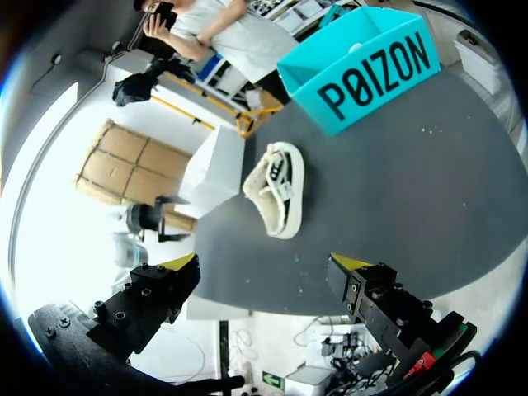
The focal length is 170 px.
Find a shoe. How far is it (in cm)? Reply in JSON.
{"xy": [274, 186], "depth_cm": 36.3}
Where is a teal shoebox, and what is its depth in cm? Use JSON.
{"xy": [338, 82], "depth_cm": 26.7}
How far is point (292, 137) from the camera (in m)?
0.52
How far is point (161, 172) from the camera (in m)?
1.49
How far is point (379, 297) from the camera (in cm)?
5.1
